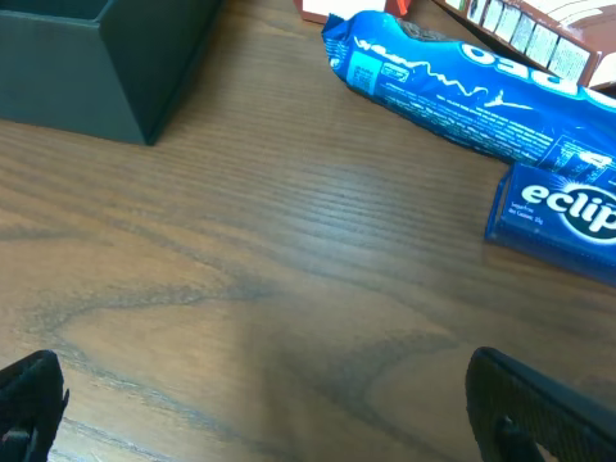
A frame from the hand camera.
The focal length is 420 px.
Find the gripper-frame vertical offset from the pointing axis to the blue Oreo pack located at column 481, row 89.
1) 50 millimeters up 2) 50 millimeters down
1
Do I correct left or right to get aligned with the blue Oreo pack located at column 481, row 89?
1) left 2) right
2
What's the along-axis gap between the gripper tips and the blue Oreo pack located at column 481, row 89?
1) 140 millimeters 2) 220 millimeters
1
